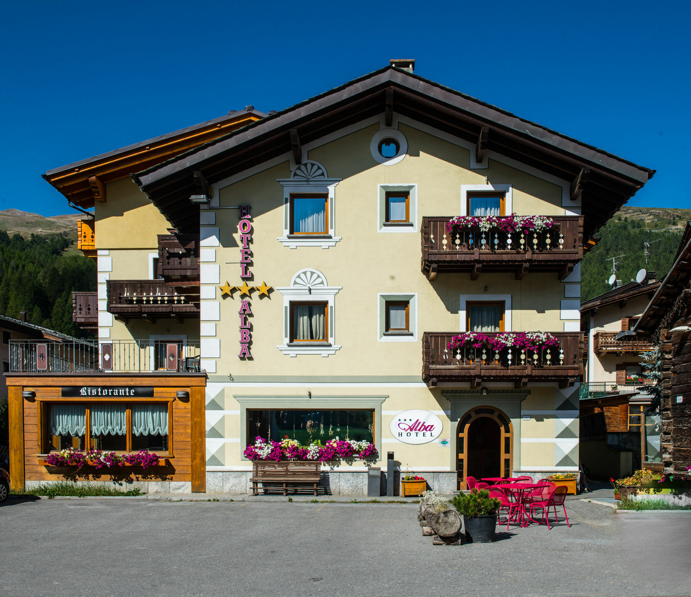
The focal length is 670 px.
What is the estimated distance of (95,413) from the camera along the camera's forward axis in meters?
19.8

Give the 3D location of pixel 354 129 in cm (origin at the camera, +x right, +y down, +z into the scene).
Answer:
(26, -502, 1988)

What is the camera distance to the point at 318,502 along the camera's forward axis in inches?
713

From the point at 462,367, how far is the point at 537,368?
2038 millimetres

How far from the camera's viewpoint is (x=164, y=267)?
67.9 ft

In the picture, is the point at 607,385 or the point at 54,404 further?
the point at 607,385

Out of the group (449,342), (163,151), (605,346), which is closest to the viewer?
(449,342)

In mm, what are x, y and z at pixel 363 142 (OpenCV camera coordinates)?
(529, -4645, 19859)

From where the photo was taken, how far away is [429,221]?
18641 mm

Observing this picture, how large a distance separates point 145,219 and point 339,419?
1132cm

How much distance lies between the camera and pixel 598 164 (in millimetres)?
18562

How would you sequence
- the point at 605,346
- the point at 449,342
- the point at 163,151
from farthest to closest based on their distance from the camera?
the point at 605,346
the point at 163,151
the point at 449,342

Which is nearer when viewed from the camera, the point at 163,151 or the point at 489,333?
the point at 489,333

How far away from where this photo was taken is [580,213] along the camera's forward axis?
19781 mm

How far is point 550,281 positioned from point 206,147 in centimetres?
1064

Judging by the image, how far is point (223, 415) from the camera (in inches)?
765

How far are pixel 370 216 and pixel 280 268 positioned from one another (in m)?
3.07

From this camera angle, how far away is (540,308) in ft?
63.7

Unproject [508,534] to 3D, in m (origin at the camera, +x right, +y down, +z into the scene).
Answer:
(3.23, 4.70, 13.27)

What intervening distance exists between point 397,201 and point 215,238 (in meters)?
5.51

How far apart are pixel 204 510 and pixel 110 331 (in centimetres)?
1033

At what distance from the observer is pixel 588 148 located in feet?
61.0

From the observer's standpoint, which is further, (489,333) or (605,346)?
(605,346)
